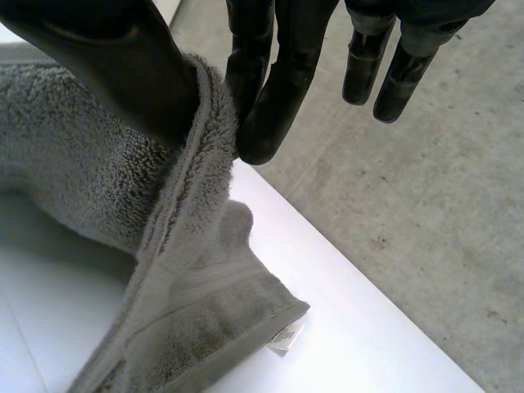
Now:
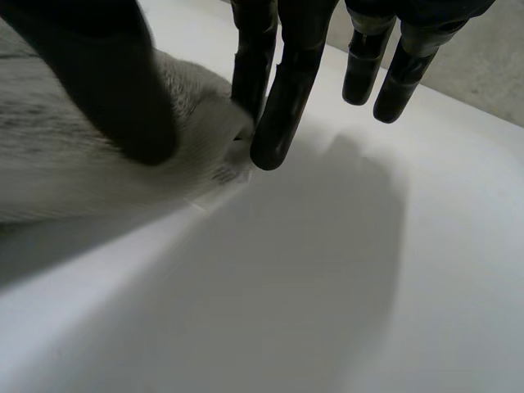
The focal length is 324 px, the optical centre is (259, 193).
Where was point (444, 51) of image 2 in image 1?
[475, 345]
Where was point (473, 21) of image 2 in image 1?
[503, 336]
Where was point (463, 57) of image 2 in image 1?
[490, 357]
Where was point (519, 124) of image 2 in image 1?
out of view
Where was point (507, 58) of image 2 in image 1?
out of view
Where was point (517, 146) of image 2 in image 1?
out of view
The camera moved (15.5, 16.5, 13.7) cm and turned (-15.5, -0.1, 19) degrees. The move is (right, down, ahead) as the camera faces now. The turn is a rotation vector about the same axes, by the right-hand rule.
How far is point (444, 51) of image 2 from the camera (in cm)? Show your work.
Same point in image 1: (475, 345)
Lens distortion: small
With the camera's turn undone = (475, 345) rotated by (15.5, 0.1, -19) degrees = (486, 178)
Shift in y = 178 - 51 = 127 px
Pixels from centre = 178 - 193 = -15 px
Depth = (focal length * move down - pixels from centre * move ahead) / shift = (324 * 16.5 - (-15) * 13.7) / 127 = (5346 - (-205.5)) / 127 = 5551.5 / 127 = 43.7 cm
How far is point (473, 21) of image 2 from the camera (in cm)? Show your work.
Same point in image 1: (503, 336)
Lens distortion: small
With the camera's turn undone = (503, 336) rotated by (15.5, 0.1, -19) degrees = (511, 161)
Shift in y = 161 - 21 = 140 px
Pixels from centre = 161 - 193 = -32 px
Depth = (focal length * move down - pixels from centre * move ahead) / shift = (324 * 16.5 - (-32) * 13.7) / 140 = (5346 - (-438.4)) / 140 = 5784.4 / 140 = 41.3 cm
